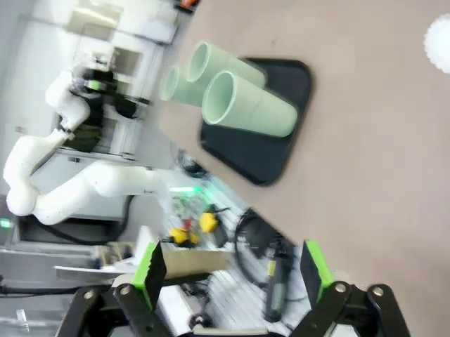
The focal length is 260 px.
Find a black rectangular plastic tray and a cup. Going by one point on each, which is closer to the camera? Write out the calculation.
Black rectangular plastic tray: at (258, 156), depth ≈ 53.4 cm
Cup: at (235, 103), depth ≈ 35.9 cm
Depths: 35.9 < 53.4
Closer: cup
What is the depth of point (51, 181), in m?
3.61
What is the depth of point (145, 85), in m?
3.95
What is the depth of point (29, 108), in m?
3.12
